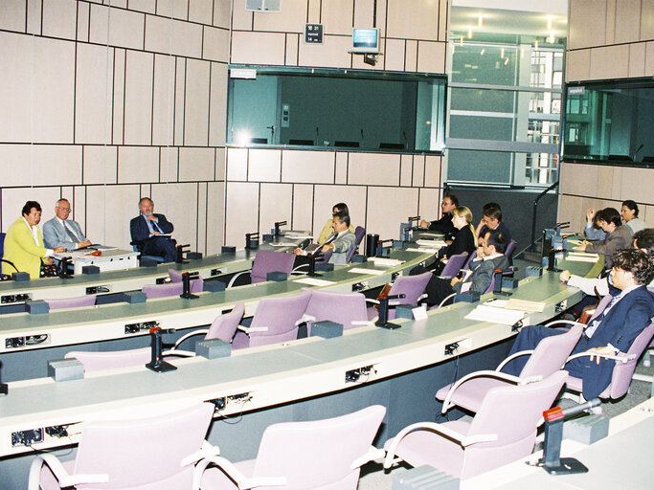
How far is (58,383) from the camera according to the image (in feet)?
10.2

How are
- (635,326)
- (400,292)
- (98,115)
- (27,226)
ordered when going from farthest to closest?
(98,115)
(27,226)
(400,292)
(635,326)

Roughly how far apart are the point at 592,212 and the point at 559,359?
21.8 feet

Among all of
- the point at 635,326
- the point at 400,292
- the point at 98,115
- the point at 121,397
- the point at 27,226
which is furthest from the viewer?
the point at 98,115

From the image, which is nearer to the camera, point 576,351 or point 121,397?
point 121,397

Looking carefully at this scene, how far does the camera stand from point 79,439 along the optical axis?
2.49 m

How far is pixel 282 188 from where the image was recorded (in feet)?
40.2

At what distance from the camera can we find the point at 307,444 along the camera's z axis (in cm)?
250

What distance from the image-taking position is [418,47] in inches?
488

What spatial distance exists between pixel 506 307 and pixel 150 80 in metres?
7.10

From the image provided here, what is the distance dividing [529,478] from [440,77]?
35.9ft

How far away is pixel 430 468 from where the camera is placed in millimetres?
2242

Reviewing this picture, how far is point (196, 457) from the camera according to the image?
2666mm

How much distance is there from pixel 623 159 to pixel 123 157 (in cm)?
787

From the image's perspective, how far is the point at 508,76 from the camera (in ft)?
45.6

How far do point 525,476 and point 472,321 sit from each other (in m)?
2.47

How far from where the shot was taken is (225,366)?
11.5ft

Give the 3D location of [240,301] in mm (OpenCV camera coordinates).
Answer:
(-591, 391, 5051)

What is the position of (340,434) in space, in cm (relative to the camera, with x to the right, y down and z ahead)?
(5, 66, 255)

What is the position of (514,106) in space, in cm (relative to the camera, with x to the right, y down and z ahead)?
(354, -261, 1388)

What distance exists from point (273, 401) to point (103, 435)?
3.40 ft

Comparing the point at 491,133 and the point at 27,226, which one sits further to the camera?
the point at 491,133

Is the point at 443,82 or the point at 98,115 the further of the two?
the point at 443,82
